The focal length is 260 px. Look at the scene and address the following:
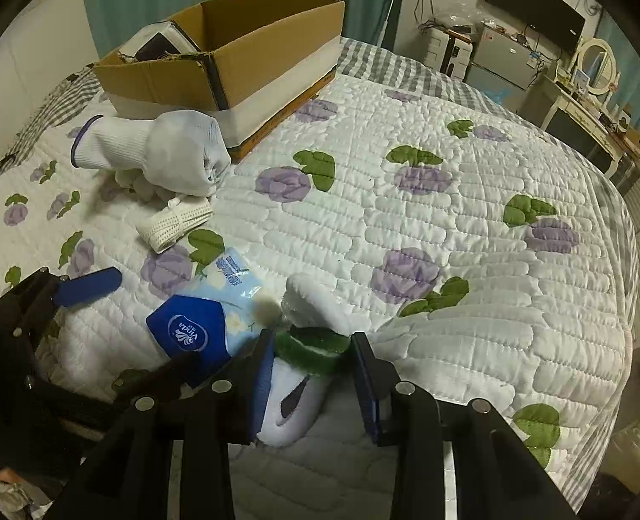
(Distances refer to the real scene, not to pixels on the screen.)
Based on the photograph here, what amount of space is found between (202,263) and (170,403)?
11.2 centimetres

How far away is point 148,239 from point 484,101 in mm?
457

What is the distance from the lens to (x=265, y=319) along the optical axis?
0.14 meters

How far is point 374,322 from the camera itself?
15.2 centimetres

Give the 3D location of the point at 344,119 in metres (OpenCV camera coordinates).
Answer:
(0.026, -0.143, 0.239)

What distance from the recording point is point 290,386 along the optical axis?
10.8 cm

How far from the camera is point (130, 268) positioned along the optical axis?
6.21 inches

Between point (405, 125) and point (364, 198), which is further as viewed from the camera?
point (405, 125)

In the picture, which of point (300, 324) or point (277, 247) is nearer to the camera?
point (300, 324)

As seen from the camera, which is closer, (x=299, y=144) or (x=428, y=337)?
(x=428, y=337)

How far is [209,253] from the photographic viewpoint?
0.550 ft

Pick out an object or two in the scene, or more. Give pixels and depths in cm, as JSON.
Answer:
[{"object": "green collar", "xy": [309, 348], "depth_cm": 10.6}, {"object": "open cardboard box", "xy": [225, 59], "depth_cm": 12.0}, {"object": "flowered quilt", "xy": [441, 206], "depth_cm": 17.8}]

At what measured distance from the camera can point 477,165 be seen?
0.18m

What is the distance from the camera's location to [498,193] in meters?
0.16

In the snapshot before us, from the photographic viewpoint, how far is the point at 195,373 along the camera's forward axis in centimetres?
12.0

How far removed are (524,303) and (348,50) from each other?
0.42 m

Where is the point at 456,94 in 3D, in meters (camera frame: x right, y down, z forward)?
(0.193, -0.234, 0.275)

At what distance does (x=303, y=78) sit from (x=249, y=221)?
0.495 ft
